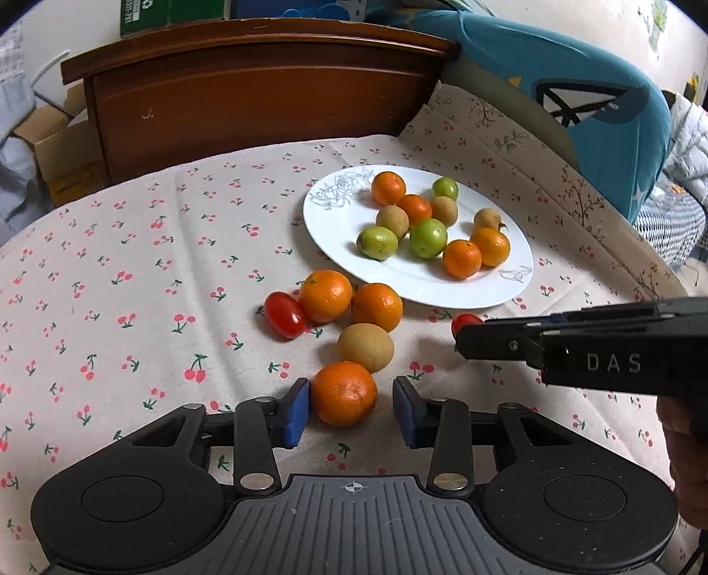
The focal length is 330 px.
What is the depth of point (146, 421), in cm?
14.3
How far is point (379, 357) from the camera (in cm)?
17.5
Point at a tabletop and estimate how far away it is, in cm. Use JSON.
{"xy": [133, 266], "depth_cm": 21.2}
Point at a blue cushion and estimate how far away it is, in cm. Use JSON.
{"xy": [599, 116], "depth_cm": 21.9}
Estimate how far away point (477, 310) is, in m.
0.23
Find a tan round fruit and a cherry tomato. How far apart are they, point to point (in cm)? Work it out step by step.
Tan round fruit: at (365, 346), depth ≈ 17.3 cm
Cherry tomato: at (286, 315), depth ≈ 18.7 cm
Offset in the image plane ≈ 4.8 cm
Depth offset = 18.7 − 17.3 = 1.4 cm
Total distance = √(offset in the image plane² + depth offset²) = √(4.8² + 1.4²) = 5.0 cm
